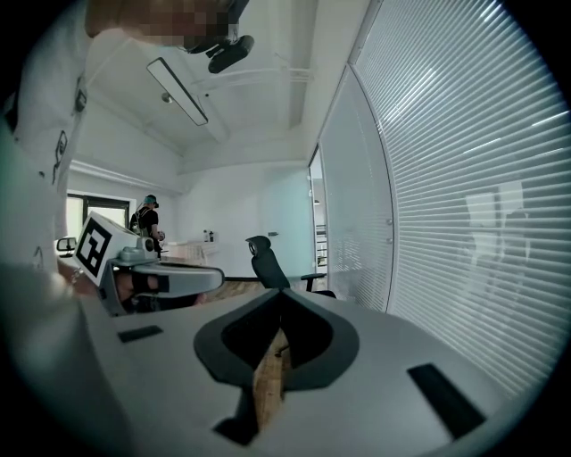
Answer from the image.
- depth reading for the spot at 290,131 (cm): 284
- depth reading for the spot at 272,202 (cm): 274
- depth reading for the spot at 177,175 (cm): 278
- depth reading for the spot at 320,269 (cm): 288
- depth reading for the spot at 302,134 (cm): 272
